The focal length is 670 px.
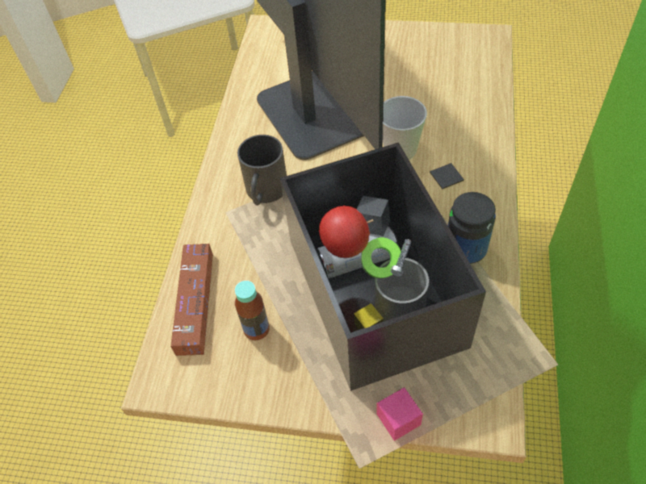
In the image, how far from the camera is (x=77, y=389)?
1949mm

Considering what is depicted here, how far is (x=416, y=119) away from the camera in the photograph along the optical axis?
1.250 meters

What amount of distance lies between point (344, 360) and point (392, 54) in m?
0.770

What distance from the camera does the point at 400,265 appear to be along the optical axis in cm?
98.7

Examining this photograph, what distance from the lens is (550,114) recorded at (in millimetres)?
2489

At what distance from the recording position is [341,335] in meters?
0.911

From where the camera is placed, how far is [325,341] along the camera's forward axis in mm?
1055

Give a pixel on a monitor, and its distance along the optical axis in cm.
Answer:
[340, 64], 109.3 cm

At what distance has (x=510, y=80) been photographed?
138.2cm

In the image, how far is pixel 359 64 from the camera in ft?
3.341

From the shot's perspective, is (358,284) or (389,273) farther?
(358,284)

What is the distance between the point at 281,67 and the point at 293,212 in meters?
0.559

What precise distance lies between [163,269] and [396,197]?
1.226m

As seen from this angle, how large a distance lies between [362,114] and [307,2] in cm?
21.4

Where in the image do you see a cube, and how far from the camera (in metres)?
(367, 317), 1.036 metres

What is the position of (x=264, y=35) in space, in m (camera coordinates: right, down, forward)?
(-0.133, -0.472, 1.517)

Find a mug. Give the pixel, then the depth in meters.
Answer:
[401,290], 1.094 meters

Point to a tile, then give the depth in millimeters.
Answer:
(446, 176), 1235 millimeters

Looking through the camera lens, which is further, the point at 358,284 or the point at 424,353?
the point at 358,284

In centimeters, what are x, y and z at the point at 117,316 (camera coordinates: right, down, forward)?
(-64.4, 23.4, 208.5)

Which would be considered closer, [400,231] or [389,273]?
[389,273]
